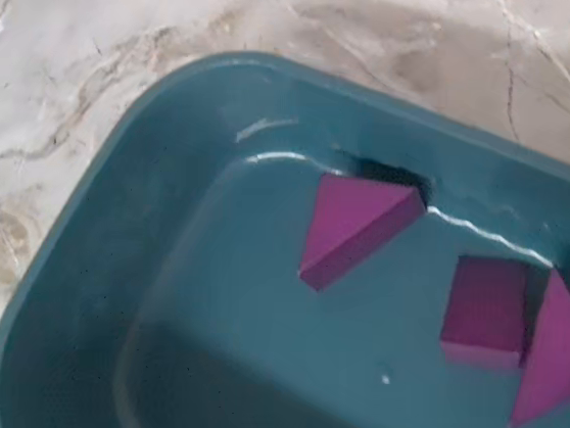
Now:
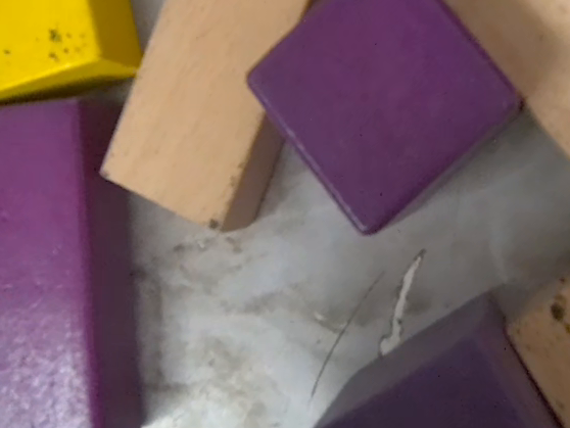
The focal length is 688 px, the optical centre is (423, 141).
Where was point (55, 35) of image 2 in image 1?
out of view
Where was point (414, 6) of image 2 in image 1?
out of view
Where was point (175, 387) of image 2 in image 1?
out of view
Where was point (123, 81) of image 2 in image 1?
out of view
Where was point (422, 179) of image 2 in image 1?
out of view
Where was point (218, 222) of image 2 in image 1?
out of view
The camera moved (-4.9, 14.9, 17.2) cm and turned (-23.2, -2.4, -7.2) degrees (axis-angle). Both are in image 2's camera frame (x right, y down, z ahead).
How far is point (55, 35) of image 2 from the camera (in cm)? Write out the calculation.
Match in image 1: out of view, so can't triangulate
Depth by eye ~ 12.1 cm
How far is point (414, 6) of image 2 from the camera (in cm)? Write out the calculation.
Match in image 1: out of view, so can't triangulate
Depth by eye ~ 9.9 cm
